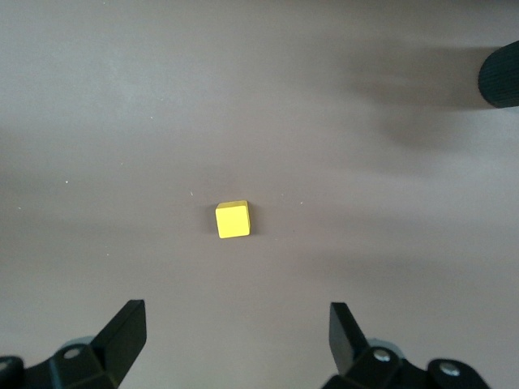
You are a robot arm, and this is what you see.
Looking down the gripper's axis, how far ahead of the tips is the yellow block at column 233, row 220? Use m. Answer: 0.340 meters
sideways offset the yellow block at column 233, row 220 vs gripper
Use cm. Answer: Left by 3.1 centimeters
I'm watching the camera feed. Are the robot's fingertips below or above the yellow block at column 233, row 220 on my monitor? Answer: Below
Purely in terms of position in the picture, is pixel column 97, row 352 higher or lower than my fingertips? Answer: Lower
